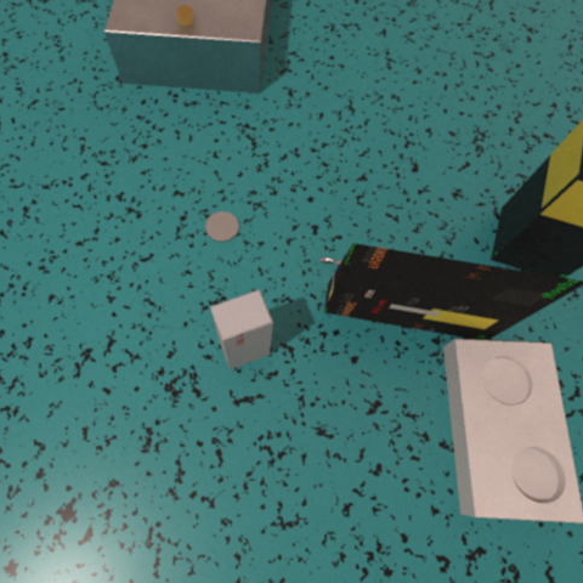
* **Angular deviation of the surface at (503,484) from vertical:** 90°
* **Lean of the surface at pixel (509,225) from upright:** 0°
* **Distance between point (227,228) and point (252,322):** 10.9 cm
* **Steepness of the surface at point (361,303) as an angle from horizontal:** 90°
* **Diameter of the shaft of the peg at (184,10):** 1.1 cm
